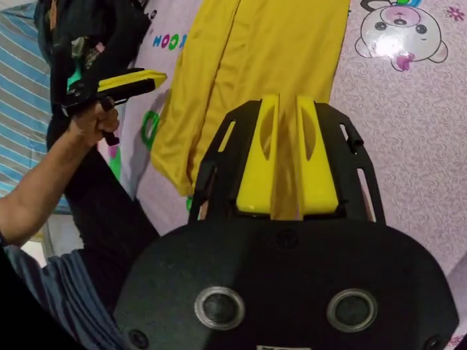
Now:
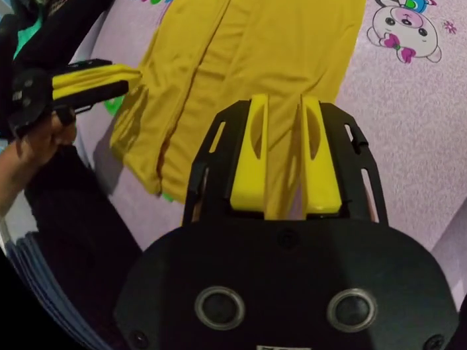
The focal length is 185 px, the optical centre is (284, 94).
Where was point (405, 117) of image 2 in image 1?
[407, 134]
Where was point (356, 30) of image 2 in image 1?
[343, 44]
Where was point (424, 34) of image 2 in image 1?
[424, 30]
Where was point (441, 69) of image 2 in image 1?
[449, 69]
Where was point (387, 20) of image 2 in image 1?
[377, 25]
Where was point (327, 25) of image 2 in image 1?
[311, 47]
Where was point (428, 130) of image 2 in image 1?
[437, 145]
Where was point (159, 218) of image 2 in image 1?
hidden
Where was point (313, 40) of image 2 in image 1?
[298, 66]
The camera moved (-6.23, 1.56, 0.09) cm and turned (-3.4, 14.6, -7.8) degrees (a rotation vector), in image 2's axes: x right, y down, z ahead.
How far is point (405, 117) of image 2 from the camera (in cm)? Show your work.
Same point in image 1: (407, 134)
Lens distortion: too large to triangulate
Depth: about 17.4 cm
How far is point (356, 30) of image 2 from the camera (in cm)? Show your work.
Same point in image 1: (343, 44)
Lens distortion: too large to triangulate
Depth: about 19.7 cm
